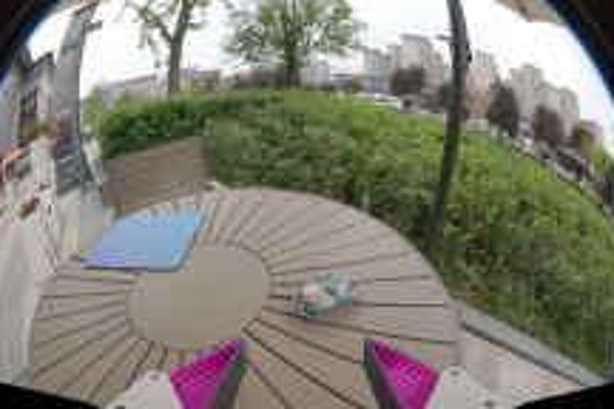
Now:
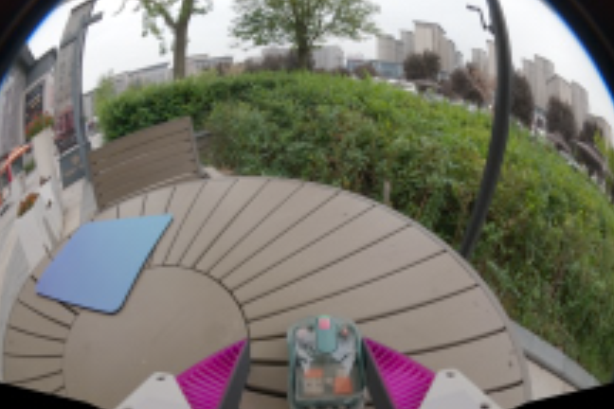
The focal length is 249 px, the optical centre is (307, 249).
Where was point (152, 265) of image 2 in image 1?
[197, 241]
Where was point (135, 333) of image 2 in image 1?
[193, 278]
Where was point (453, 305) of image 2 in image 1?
[393, 261]
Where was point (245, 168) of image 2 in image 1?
[238, 183]
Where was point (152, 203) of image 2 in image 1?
[182, 204]
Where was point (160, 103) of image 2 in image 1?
[157, 118]
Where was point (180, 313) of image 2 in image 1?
[225, 265]
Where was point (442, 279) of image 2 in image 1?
[386, 248]
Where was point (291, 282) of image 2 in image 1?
[292, 248]
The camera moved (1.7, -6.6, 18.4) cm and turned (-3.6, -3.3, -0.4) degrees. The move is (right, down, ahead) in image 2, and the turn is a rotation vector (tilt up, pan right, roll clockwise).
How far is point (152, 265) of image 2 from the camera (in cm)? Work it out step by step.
Match in image 1: (197, 241)
Lens distortion: too large to triangulate
Estimated depth ≈ 28.3 cm
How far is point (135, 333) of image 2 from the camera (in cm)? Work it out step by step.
Match in image 1: (193, 278)
Lens distortion: too large to triangulate
Estimated depth ≈ 20.1 cm
